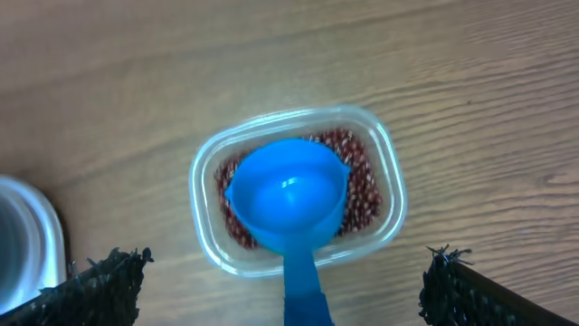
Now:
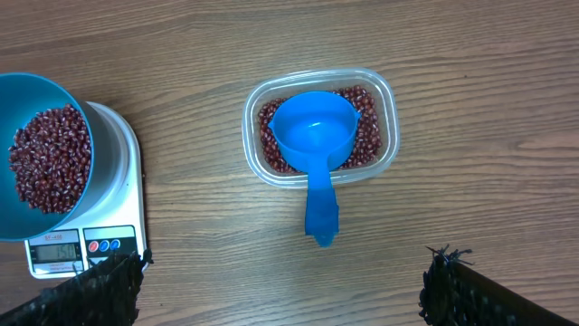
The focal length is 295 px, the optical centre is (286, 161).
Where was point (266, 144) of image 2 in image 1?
[228, 214]
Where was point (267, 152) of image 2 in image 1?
[230, 225]
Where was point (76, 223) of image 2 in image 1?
out of view
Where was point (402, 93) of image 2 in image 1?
[397, 129]
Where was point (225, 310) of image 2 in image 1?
out of view
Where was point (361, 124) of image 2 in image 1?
[351, 177]
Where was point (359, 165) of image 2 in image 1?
[355, 232]
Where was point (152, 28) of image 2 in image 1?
[79, 77]
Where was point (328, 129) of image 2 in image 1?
[309, 188]
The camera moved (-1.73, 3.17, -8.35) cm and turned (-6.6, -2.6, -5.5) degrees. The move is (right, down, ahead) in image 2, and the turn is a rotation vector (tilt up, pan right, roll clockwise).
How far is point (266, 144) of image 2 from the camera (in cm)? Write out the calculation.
In image 1: (228, 214)
Lens distortion: small
Corrected for the turn = (228, 214) rotated by (6.6, 2.6, 5.5) degrees = (239, 174)
Disparity in y = 174 - 144 = 30 px
Pixels from centre = 174 - 161 = 13 px
Depth = (focal length * move down - pixels from centre * move ahead) / disparity = (295 * 3.17 - 13 * (-8.35)) / 30 = (935.15 - (-108.55)) / 30 = 1043.7 / 30 = 34.8 cm
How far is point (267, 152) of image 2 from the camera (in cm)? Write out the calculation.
In image 1: (230, 225)
Lens distortion: small
Corrected for the turn = (230, 225) rotated by (6.6, 2.6, 5.5) degrees = (240, 185)
Disparity in y = 185 - 152 = 33 px
Pixels from centre = 185 - 161 = 24 px
Depth = (focal length * move down - pixels from centre * move ahead) / disparity = (295 * 3.17 - 24 * (-8.35)) / 33 = (935.15 - (-200.4)) / 33 = 1135.55 / 33 = 34.4 cm
